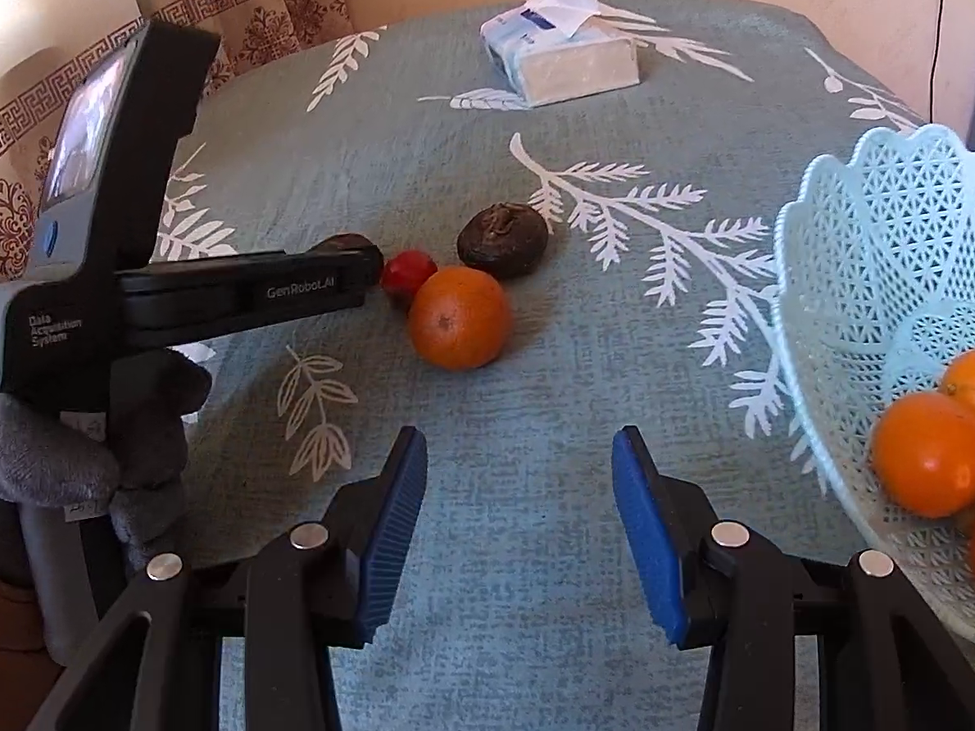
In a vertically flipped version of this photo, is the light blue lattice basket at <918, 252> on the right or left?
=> right
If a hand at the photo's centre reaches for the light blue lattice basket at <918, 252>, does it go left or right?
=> right
